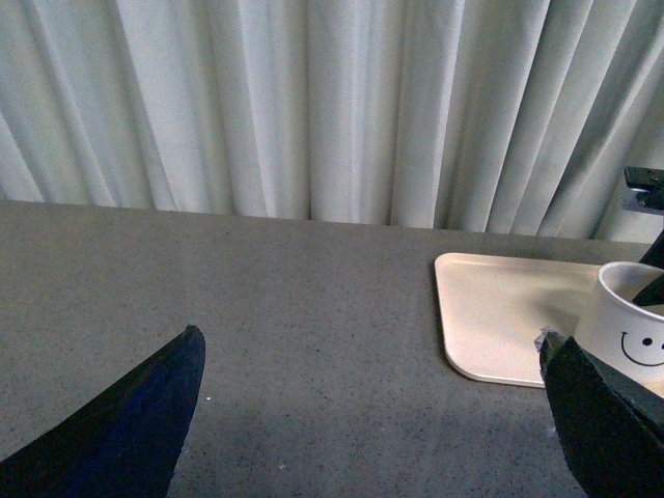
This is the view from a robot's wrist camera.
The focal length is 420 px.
Operator: How much lateral travel brings the tool tip in line with the mug, in centimetres? Answer in JSON. Count right as positive.
Robot: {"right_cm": 23.9}
Operator: What forward distance along the approach axis separates the fingertips from the mug, in centimetres? Answer in JSON.
Robot: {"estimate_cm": 19.6}
